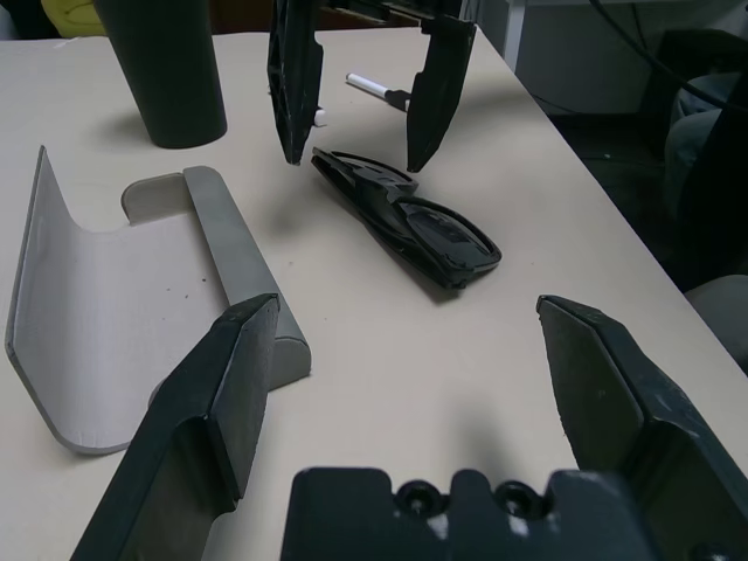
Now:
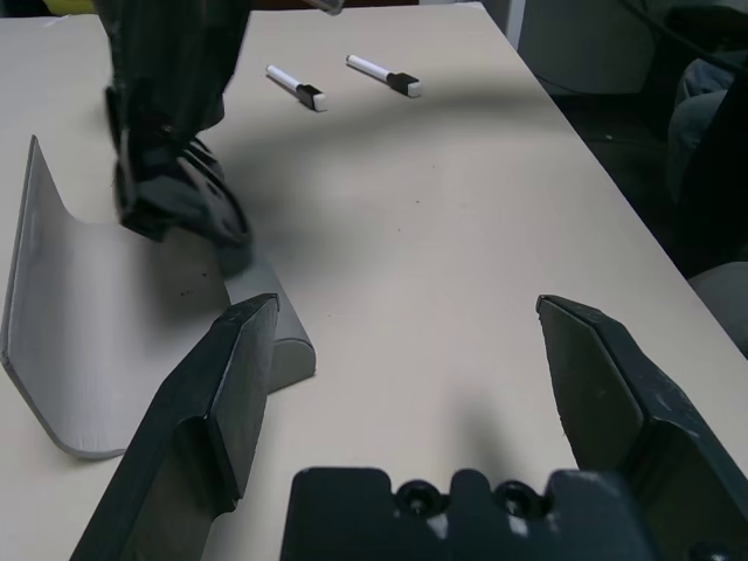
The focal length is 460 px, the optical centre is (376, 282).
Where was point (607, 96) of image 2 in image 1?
[604, 116]
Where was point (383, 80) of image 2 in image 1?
[382, 96]
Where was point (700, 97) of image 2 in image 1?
[695, 116]
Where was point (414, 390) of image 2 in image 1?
[408, 389]
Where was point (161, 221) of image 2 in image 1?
moved
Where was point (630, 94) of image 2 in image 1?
[627, 114]
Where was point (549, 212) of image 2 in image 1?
[542, 220]
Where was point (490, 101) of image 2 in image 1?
[485, 116]
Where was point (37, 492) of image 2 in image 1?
[37, 486]
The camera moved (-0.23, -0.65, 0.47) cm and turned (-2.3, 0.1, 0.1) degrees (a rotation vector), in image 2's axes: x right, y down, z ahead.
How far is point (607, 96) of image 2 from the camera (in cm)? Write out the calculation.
In image 1: (604, 116)
Lens distortion: small
Corrected for the turn = (604, 116) rotated by (2.3, -0.1, -0.1) degrees = (606, 95)
Disparity in x = 606 − 607 = -1 px, too small to triangulate
Depth by eye ≈ 196.7 cm
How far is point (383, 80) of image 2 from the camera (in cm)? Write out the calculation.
In image 1: (382, 96)
Lens distortion: small
Corrected for the turn = (382, 96) rotated by (2.3, -0.1, -0.1) degrees = (381, 74)
Disparity in y = 74 − 80 = -6 px, too small to triangulate
Depth by eye ≈ 40.5 cm
